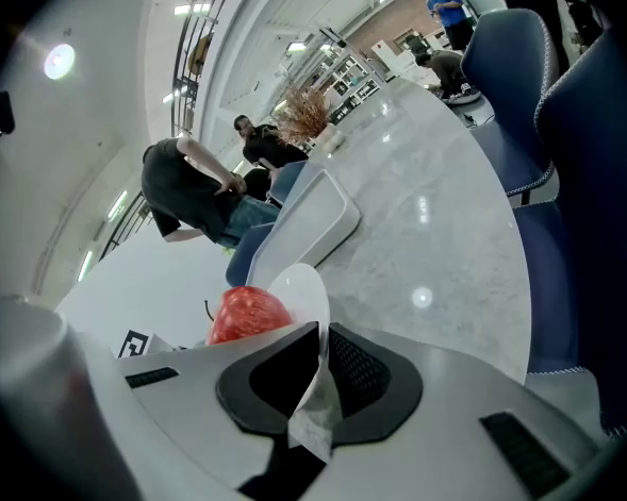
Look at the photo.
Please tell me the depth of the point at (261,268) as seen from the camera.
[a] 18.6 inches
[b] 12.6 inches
[a] 18.6 inches
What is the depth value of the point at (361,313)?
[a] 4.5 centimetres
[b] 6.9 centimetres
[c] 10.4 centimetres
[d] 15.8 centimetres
[d] 15.8 centimetres
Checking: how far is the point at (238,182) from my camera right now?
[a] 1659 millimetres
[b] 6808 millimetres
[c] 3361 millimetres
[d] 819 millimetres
[d] 819 millimetres
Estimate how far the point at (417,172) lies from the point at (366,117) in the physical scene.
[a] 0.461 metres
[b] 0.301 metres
[a] 0.461 metres
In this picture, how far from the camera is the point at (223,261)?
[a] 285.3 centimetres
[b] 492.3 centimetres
[a] 285.3 centimetres
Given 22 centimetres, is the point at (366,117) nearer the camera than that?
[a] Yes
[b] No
[b] No
